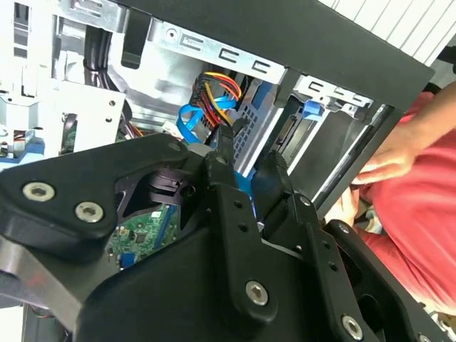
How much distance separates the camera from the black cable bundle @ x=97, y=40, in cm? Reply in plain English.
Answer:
Relative to the camera, the black cable bundle @ x=97, y=40 sits at a depth of 14.7 cm.
